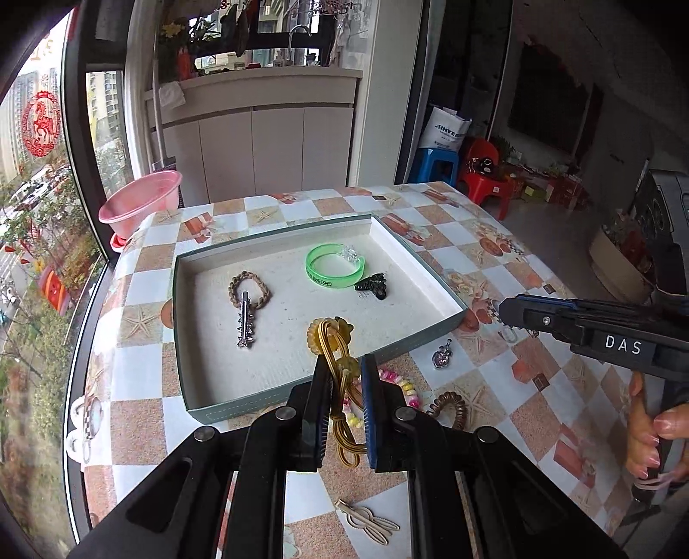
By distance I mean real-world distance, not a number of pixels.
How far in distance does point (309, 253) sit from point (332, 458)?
0.240 metres

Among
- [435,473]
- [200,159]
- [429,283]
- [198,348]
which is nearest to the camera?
[435,473]

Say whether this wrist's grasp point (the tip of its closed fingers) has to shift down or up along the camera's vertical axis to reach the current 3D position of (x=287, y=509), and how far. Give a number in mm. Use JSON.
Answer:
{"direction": "down", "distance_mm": 131}

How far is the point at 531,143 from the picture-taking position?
223.4 centimetres

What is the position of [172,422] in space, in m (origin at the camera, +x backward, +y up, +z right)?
(-0.179, -0.114, -0.157)

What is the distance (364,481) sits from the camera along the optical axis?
174mm

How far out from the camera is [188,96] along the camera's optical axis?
868 mm

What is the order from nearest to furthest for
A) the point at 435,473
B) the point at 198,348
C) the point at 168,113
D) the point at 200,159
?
the point at 435,473, the point at 198,348, the point at 168,113, the point at 200,159

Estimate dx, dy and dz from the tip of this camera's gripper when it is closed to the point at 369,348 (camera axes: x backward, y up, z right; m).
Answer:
(-0.133, -0.020, 0.023)

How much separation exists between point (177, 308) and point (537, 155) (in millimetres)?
3796

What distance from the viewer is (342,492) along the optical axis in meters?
0.165

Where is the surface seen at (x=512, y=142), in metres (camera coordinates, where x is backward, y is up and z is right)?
(-2.162, 1.677, 1.824)

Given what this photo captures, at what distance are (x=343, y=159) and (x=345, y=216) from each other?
125.3cm

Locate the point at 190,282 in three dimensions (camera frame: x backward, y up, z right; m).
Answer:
(-0.300, 0.015, -0.202)

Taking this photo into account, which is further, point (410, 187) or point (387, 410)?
point (410, 187)

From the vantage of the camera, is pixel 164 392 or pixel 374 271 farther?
pixel 374 271

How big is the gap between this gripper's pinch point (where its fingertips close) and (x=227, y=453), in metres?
0.076

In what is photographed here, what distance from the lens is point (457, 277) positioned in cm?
36.5

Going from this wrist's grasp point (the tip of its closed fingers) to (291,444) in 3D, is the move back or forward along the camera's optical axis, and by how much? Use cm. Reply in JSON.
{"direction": "back", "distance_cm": 5.9}

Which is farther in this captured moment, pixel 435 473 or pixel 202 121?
pixel 202 121

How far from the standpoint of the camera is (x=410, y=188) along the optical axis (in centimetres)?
57.7

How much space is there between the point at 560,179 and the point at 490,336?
3.766 metres

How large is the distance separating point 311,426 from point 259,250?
11.98 inches

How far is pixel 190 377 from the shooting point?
0.204 m

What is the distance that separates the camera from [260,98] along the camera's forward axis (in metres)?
1.044

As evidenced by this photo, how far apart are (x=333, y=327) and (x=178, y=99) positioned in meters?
1.462

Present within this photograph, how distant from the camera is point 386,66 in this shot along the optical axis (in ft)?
3.298
